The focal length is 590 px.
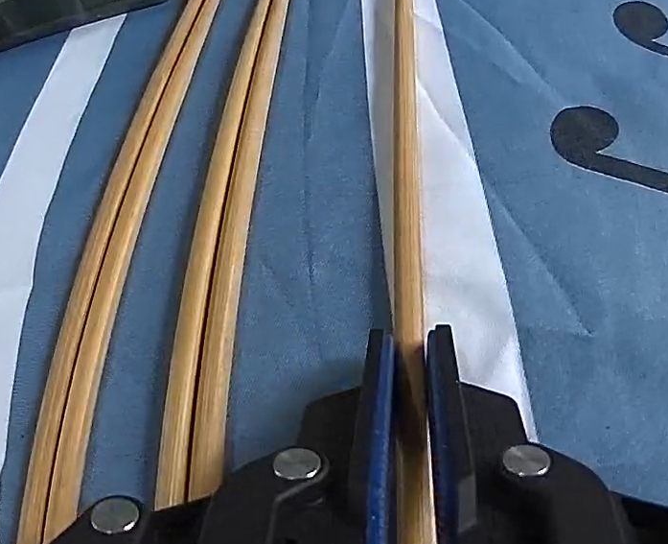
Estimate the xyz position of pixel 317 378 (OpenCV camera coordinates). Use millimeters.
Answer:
(-4, 24, 130)

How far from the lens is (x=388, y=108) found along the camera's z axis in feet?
0.56

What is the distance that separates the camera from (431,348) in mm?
113

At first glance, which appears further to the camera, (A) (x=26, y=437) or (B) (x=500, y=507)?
(A) (x=26, y=437)

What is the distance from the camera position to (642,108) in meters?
0.15

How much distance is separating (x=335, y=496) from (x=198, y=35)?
17.1 centimetres

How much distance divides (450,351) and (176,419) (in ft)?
0.20

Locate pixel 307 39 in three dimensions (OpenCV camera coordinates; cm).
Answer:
(-1.0, -7.9, 19.2)

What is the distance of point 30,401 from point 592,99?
18.0 centimetres

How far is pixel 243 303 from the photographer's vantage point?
0.14 meters

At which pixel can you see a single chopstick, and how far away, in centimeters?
(408,172), 15.2 centimeters

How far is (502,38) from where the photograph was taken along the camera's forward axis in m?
0.18

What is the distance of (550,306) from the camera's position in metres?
0.13

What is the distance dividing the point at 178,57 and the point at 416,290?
0.402 feet

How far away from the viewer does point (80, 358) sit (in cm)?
13.6

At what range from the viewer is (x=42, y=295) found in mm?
153

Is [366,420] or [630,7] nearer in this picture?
[366,420]

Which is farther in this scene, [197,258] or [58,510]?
[197,258]
